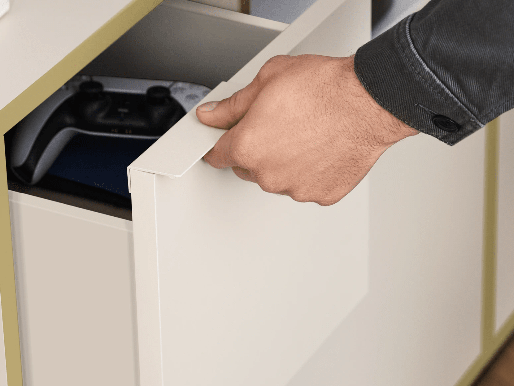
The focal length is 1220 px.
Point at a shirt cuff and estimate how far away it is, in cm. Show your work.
Pixel: (411, 86)
Edge pixels: (368, 42), (463, 137)
Size in the image = sqrt((463 - 368)^2 + (137 - 42)^2) = 134 px
Real size ≈ 8.4 cm
Distance = focal length * real size / size in the image = 1220 * 8.4 / 134 = 76.5 cm
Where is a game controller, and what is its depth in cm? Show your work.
Pixel: (96, 117)
Edge pixels: (12, 145), (207, 87)
Size in the image = sqrt((207 - 12)^2 + (145 - 87)^2) = 203 px
Real size ≈ 15.0 cm
Distance = focal length * real size / size in the image = 1220 * 15.0 / 203 = 90.1 cm
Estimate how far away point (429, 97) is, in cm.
76.0
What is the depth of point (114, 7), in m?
0.81
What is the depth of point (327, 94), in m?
0.78
